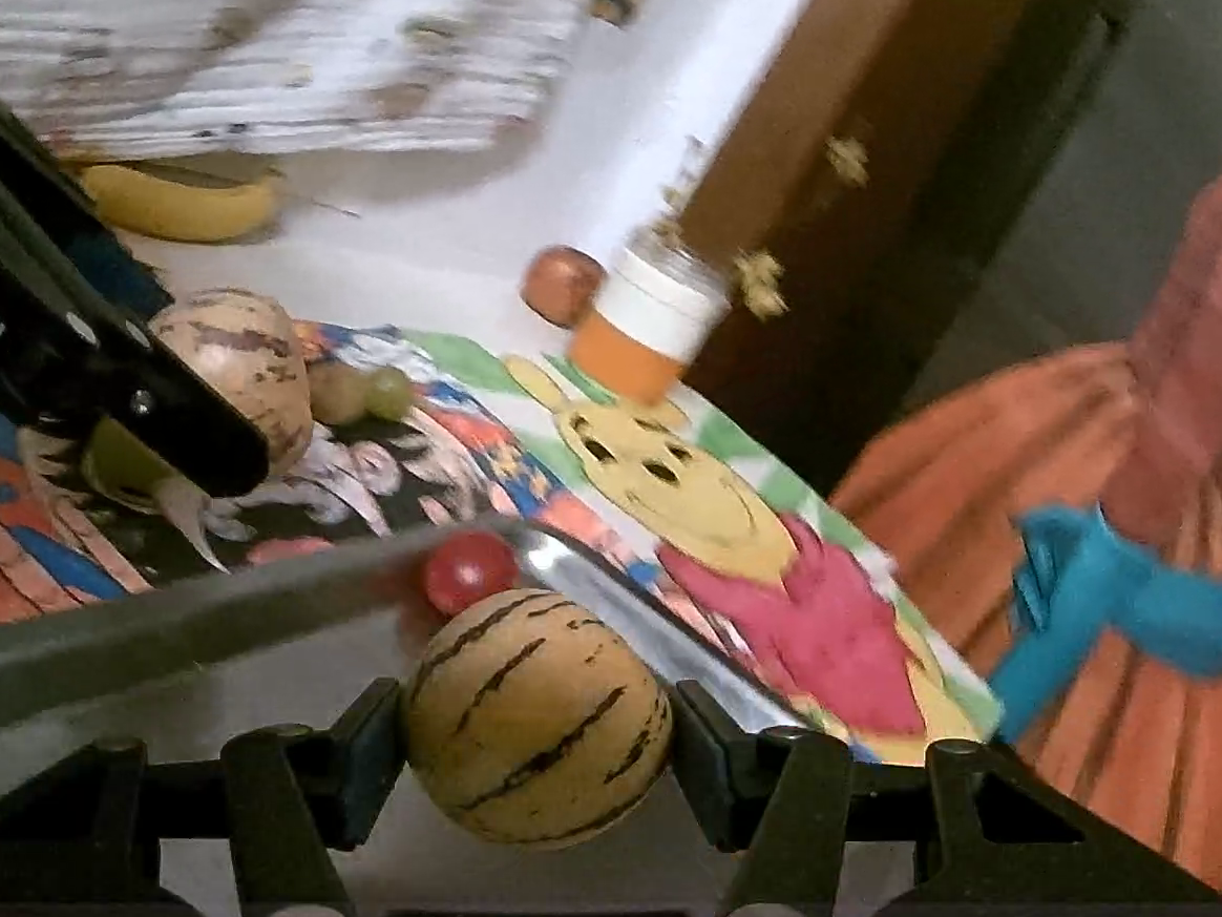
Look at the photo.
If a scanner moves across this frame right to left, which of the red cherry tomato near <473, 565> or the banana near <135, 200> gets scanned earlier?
The red cherry tomato.
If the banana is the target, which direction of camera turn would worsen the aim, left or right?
Right.
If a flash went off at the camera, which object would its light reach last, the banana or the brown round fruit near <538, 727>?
The banana.
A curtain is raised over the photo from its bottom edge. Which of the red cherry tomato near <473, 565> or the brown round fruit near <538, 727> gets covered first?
The brown round fruit.
